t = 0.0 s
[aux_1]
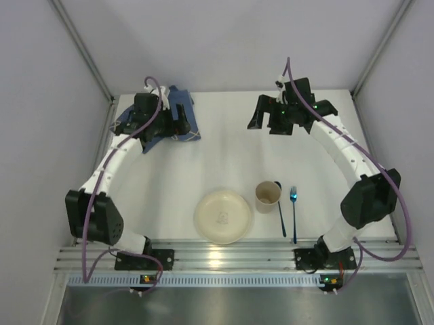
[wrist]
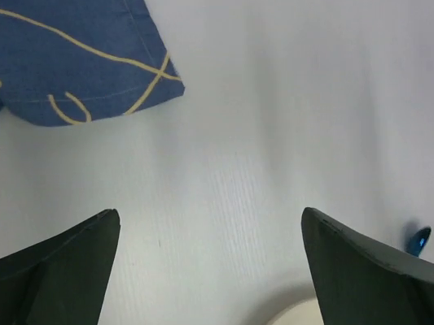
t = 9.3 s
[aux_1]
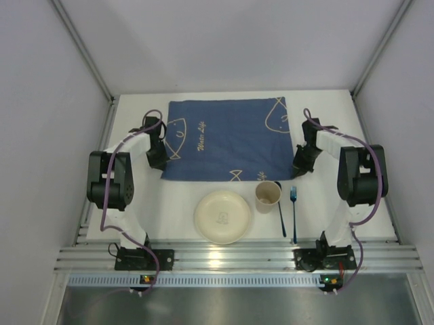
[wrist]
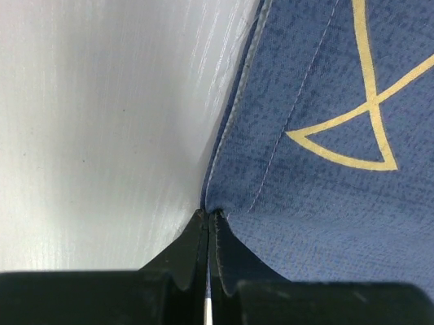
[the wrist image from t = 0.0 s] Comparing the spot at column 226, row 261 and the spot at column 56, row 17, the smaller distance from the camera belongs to the spot at column 56, row 17.
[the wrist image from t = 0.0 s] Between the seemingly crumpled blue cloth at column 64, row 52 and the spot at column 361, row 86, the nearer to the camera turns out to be the seemingly crumpled blue cloth at column 64, row 52.
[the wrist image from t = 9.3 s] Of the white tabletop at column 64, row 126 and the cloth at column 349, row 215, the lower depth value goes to the white tabletop.
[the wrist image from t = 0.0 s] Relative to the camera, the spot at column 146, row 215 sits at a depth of 13 inches.
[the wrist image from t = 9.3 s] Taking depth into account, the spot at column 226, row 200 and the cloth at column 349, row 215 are 2 inches apart.
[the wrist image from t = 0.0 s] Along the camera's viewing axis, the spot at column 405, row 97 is 17 inches out.
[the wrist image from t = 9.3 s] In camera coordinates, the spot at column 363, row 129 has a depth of 5 inches.
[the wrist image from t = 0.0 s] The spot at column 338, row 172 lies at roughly 16 inches from the camera.
